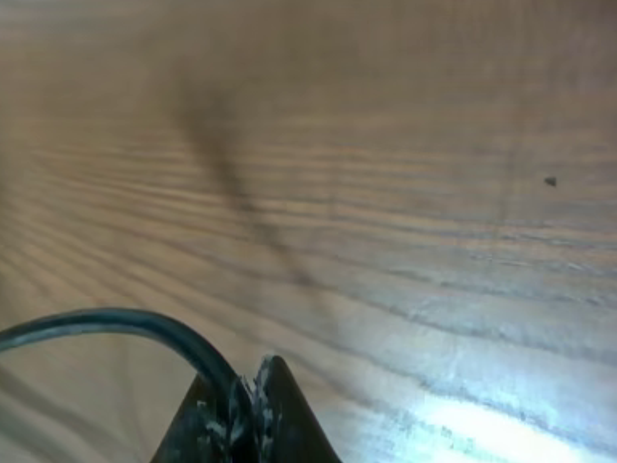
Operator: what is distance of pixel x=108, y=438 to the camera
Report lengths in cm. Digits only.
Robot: 35.3
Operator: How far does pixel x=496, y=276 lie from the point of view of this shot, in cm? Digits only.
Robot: 19.9
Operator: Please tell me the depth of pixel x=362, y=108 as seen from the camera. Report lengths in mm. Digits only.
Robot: 219
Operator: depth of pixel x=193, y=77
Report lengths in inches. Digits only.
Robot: 10.6
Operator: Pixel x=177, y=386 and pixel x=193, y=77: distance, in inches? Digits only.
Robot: 7.0
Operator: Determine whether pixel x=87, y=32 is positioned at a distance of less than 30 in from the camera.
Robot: Yes.
